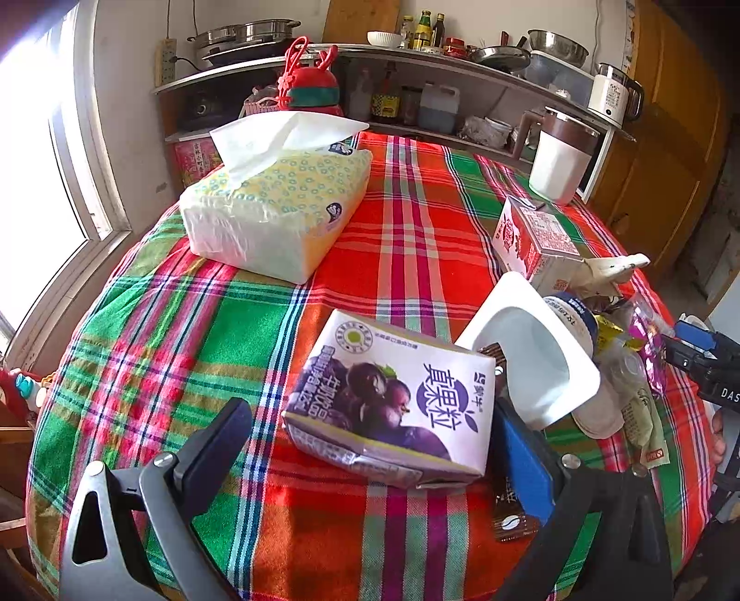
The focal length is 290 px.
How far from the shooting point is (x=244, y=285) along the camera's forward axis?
16.5cm

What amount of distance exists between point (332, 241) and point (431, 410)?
0.133 m

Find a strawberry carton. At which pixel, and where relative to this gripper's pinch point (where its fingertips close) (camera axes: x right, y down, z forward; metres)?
[531,241], offset (0.102, -0.082, 0.018)

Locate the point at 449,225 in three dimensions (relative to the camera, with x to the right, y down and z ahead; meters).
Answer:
(0.072, -0.080, 0.231)

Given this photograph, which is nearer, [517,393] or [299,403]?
[299,403]

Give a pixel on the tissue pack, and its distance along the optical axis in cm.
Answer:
(277,208), 14.0 cm

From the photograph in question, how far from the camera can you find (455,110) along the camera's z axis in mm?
882

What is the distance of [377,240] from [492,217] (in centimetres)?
13.6

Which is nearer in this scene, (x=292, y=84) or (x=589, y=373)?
(x=589, y=373)

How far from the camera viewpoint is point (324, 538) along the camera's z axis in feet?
0.276

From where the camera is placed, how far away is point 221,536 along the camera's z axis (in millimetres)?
77

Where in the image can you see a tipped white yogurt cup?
[531,351]

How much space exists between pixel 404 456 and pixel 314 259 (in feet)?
0.407

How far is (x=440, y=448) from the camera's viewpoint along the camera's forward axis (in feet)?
0.268

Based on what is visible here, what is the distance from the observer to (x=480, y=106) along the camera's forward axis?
94.2 cm

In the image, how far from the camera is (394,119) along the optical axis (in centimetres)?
97.9

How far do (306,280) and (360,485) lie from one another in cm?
11.9

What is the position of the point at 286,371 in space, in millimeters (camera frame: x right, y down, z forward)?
(-38, 26, 133)

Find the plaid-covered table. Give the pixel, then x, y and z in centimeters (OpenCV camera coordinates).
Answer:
[407, 222], at (3.5, -8.0, 22.6)

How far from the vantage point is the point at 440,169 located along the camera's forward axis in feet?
1.063

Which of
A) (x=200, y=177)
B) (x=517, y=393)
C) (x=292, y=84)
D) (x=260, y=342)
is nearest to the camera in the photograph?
(x=517, y=393)

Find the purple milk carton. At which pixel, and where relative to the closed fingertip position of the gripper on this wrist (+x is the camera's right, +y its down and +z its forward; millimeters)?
(393,402), offset (10, -7, -38)
